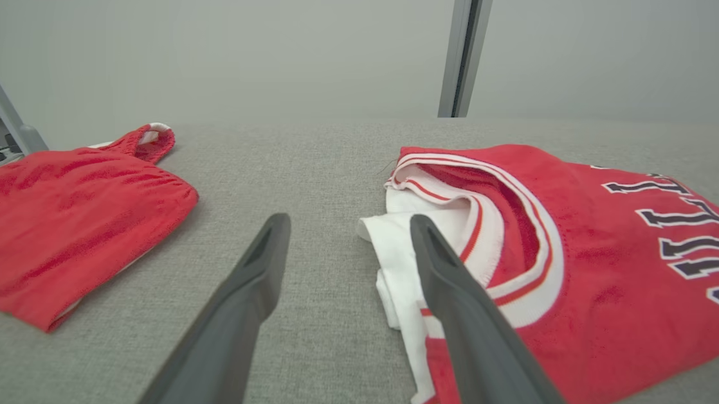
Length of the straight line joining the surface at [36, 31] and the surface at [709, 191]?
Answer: The distance is about 107 centimetres.
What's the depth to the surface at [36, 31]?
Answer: The surface at [36, 31] sits about 60 centimetres away.
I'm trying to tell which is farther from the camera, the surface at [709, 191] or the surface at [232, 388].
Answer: The more distant is the surface at [709, 191].
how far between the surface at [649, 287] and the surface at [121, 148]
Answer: Close to 41 centimetres.
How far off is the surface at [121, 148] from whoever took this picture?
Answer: Its depth is about 30 centimetres.
